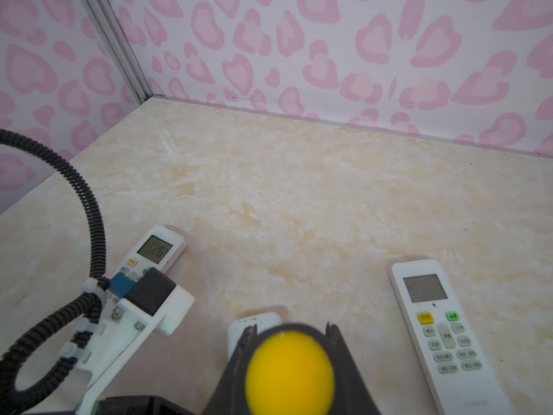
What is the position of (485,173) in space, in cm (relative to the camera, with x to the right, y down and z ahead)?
(31.7, -4.8, 33.5)

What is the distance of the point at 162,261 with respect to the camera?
29.0cm

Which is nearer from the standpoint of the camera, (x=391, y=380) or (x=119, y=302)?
(x=119, y=302)

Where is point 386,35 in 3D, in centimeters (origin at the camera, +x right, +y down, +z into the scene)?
(17.2, -24.9, 35.2)

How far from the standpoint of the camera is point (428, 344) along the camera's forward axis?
0.205m

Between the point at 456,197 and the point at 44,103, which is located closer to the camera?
the point at 456,197

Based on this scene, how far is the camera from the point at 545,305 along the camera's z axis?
0.225 m

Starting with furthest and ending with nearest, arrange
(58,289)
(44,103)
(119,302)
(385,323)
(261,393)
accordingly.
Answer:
(44,103) → (58,289) → (385,323) → (119,302) → (261,393)

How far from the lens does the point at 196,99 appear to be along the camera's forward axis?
23.18 inches

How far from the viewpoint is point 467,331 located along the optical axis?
0.681ft

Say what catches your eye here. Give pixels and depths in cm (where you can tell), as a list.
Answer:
- lit display (158, 251): 30.0 cm
- yellow-ended screwdriver (290, 370)

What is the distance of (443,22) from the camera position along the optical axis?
316mm

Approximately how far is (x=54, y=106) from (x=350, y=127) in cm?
59.1

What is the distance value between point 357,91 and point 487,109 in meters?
0.209

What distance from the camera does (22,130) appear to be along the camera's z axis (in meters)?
0.457

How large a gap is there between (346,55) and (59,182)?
53.8cm

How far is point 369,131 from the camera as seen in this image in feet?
1.389

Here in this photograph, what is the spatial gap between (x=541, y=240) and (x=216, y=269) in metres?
0.400
